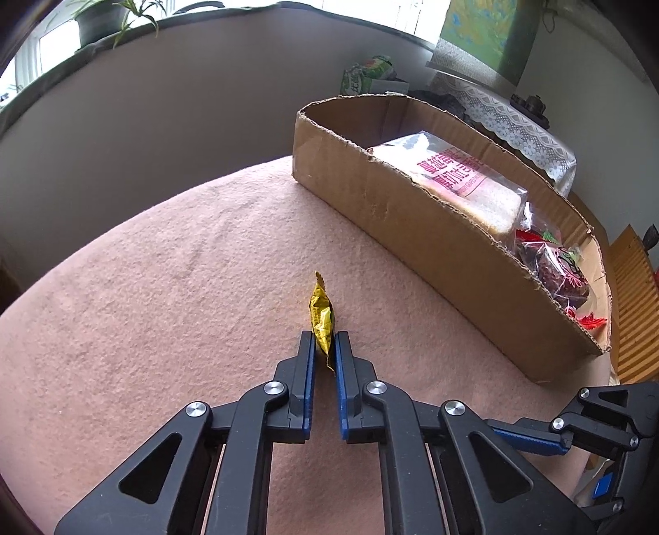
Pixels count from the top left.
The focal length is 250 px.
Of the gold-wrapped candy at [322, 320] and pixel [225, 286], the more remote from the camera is pixel [225, 286].
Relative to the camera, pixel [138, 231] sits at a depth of 151mm.
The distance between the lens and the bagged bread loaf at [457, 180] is 139mm.
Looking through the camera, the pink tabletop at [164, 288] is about 130mm away.
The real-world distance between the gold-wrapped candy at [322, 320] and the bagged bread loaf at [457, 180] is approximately 120mm.
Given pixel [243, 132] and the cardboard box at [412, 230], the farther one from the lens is pixel [243, 132].
